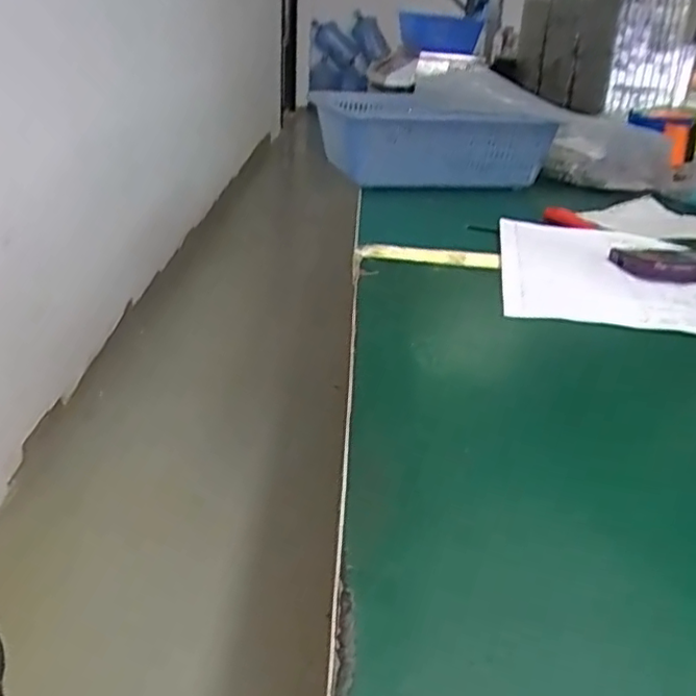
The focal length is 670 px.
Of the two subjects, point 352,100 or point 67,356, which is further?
point 67,356

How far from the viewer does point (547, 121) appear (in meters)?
0.896

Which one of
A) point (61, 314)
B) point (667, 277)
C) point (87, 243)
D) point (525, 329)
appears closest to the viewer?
point (525, 329)

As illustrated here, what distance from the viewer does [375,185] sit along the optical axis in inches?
35.65

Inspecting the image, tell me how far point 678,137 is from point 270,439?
1.628 metres

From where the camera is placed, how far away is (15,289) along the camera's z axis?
1.794 meters

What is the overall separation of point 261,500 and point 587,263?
1.760m

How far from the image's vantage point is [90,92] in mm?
1448

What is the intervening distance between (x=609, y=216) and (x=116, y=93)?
117.4cm

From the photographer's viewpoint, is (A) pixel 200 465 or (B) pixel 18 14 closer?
(B) pixel 18 14

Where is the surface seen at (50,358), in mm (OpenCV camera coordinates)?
(-894, 33, 2025)

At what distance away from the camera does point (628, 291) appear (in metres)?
0.562

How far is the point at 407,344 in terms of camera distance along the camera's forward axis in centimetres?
60.5

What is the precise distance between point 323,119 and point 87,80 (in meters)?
0.855

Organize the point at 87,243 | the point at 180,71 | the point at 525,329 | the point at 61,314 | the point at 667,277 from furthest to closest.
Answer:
the point at 61,314, the point at 87,243, the point at 180,71, the point at 667,277, the point at 525,329

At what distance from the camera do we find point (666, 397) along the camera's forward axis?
549 mm

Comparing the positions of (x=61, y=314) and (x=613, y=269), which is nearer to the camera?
(x=613, y=269)

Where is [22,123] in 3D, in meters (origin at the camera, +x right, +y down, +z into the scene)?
(-0.726, -0.501, 1.503)

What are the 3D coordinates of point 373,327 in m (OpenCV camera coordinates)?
(0.023, -0.019, 0.615)

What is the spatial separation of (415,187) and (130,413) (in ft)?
4.791

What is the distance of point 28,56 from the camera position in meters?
1.505

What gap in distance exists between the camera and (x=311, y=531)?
6.913 feet

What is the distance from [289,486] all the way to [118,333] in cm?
73.9
